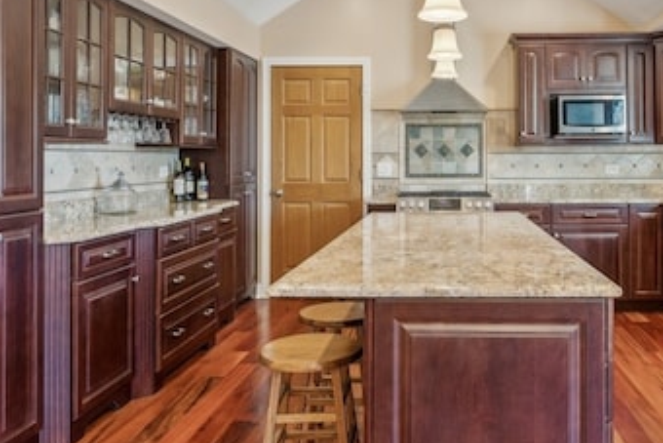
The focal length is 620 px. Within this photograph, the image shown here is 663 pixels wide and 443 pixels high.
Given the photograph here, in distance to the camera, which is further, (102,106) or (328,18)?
(328,18)

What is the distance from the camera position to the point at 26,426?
2.74m

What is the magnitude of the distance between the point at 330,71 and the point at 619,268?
298 centimetres

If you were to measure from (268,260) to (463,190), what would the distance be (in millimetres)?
1826

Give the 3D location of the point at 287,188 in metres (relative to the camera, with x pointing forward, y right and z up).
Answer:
(5.66, -0.36, 0.31)

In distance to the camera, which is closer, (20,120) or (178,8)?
(20,120)

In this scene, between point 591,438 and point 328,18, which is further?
point 328,18

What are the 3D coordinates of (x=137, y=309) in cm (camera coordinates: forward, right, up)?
(335, -93, -41)

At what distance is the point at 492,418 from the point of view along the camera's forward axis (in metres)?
1.66

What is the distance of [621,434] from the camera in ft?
8.66

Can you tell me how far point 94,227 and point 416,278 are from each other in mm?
1975

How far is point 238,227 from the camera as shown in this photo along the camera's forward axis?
16.6ft

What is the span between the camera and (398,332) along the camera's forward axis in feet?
5.54

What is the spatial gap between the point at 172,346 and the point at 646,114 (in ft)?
12.8

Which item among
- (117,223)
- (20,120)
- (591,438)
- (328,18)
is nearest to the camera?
(591,438)

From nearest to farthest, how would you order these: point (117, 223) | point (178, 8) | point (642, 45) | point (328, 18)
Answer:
1. point (117, 223)
2. point (178, 8)
3. point (642, 45)
4. point (328, 18)

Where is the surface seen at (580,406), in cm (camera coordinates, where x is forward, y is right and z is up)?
(161, 66, -49)

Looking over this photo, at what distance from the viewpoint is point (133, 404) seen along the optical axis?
3.37 meters

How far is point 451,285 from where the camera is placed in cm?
158

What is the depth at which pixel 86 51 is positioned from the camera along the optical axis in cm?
325

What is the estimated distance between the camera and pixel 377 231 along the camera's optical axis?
8.93 feet

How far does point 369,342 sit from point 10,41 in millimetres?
1803

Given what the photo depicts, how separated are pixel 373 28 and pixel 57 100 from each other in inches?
122
